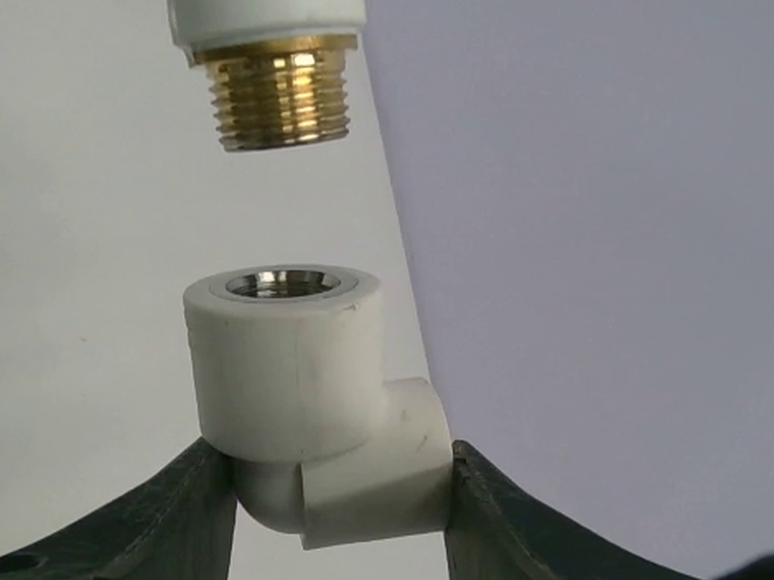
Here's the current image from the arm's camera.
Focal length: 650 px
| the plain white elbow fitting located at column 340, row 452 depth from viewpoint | 11.9 cm |
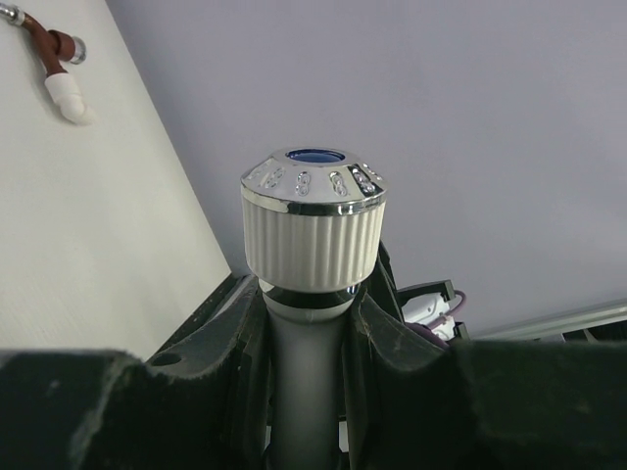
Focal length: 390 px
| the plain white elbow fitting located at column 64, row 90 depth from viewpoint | 49.8 cm |
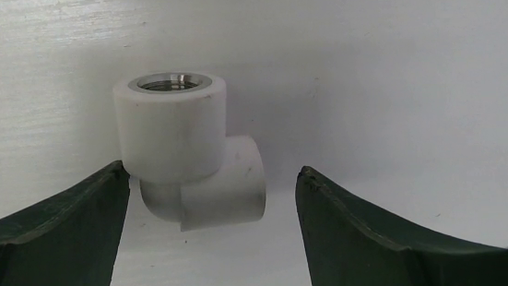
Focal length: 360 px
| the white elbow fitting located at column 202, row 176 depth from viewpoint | 12.1 cm |
